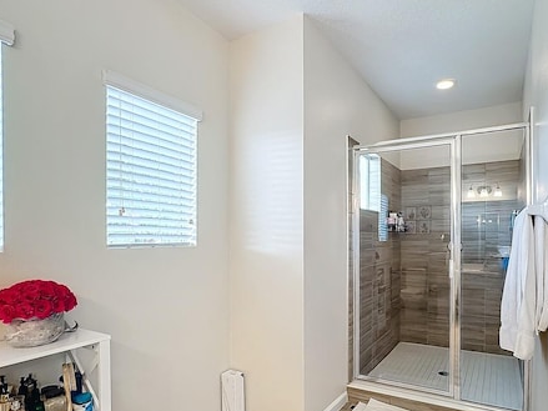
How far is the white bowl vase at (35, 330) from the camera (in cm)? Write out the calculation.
Edges: (5, 336), (66, 326)
Real span ~ 23.1 cm
Apparent span = sqrt((66 - 5)**2 + (336 - 326)**2) = 62 px
Focal length ~ 330 px
Distance = focal length * real span / apparent span = 330 * 23.1 / 62 = 123.0 cm
